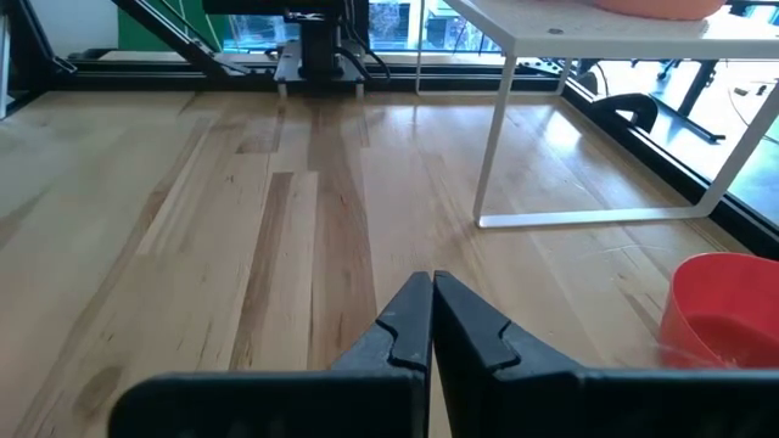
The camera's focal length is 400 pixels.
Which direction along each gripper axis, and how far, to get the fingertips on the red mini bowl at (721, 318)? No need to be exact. To get to the red mini bowl at (721, 318): 206 millimeters to the right, 98 millimeters down and 127 millimeters forward.
